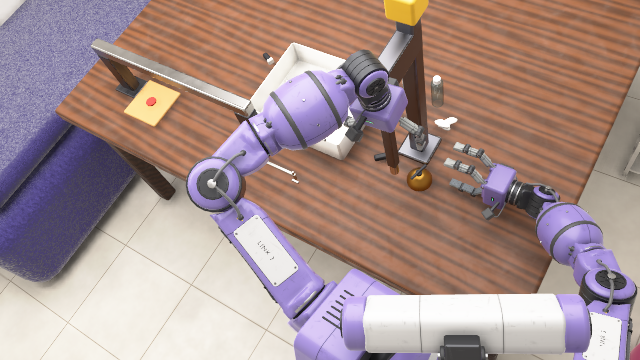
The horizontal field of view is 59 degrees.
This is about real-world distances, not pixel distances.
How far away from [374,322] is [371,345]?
36 millimetres

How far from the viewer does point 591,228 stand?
4.055 feet

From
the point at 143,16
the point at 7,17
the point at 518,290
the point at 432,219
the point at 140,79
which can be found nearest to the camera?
the point at 518,290

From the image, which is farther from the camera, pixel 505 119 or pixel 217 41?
pixel 217 41

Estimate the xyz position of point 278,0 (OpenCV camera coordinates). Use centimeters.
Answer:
(-15.1, -65.5, 207.5)

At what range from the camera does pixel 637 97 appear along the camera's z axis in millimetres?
2422

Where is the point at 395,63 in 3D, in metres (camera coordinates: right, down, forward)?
(0.159, -0.245, 1.197)

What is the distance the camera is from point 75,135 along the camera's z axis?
7.764 feet

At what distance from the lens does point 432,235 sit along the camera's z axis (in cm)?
152.6

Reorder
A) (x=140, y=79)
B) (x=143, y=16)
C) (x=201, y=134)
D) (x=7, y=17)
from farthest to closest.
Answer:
1. (x=7, y=17)
2. (x=143, y=16)
3. (x=140, y=79)
4. (x=201, y=134)

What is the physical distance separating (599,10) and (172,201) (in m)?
1.891

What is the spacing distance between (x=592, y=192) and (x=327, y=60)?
4.032 ft

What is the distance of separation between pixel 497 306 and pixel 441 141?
36.52 inches

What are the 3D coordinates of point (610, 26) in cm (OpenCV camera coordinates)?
(88.4, -46.7, 173.1)

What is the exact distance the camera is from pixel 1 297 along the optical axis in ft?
8.464

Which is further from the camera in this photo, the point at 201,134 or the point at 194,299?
the point at 194,299

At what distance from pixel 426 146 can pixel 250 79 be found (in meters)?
0.655

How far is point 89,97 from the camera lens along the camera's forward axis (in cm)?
203.1

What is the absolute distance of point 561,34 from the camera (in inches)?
69.03

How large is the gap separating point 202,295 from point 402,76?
1495 millimetres

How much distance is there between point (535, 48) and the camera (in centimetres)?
174.8

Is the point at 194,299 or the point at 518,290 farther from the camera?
the point at 194,299

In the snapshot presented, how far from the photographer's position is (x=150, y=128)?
190.4 cm
